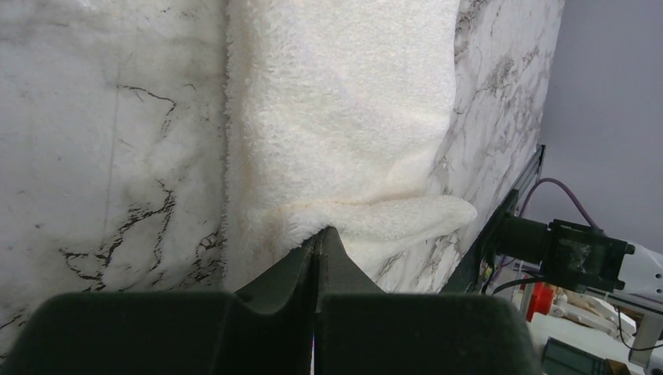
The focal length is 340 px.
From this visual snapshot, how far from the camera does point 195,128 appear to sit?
103mm

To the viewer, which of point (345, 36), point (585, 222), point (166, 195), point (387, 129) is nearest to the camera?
point (166, 195)

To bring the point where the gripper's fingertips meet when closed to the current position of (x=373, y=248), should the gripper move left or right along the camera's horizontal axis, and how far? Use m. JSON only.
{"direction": "right", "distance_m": 0.026}

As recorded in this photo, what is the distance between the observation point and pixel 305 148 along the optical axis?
0.389ft

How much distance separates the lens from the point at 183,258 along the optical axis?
11.0 centimetres

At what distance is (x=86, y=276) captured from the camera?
0.290 feet

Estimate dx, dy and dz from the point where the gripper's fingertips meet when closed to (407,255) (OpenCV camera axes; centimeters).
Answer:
(6.4, 3.2, 11.5)

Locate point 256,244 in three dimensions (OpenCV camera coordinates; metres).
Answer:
(-0.027, 0.018, 0.119)

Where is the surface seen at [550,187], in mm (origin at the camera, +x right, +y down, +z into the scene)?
(476, -10, 740)

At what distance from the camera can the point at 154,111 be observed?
3.63 inches

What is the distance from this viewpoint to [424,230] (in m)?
0.189

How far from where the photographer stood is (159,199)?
99 mm

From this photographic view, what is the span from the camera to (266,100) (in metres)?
0.104

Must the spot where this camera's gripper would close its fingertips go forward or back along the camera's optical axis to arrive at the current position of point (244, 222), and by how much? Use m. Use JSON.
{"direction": "back", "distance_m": 0.032}

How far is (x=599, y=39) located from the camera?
573 mm

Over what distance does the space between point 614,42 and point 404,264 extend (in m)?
0.598

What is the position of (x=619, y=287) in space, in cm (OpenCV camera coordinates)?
(35.2, 11.8, 41.4)

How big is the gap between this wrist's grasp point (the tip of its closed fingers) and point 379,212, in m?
0.032

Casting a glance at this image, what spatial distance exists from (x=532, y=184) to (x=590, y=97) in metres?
0.203

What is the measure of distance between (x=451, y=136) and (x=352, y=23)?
0.180m

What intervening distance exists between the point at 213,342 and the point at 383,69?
137mm

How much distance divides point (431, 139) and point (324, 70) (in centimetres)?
9.7

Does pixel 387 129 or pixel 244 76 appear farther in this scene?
pixel 387 129

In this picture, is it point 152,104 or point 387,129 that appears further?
point 387,129

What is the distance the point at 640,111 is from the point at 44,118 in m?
0.794

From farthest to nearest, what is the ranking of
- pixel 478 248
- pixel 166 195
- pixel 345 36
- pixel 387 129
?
pixel 478 248
pixel 387 129
pixel 345 36
pixel 166 195

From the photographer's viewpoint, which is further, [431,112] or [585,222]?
[585,222]
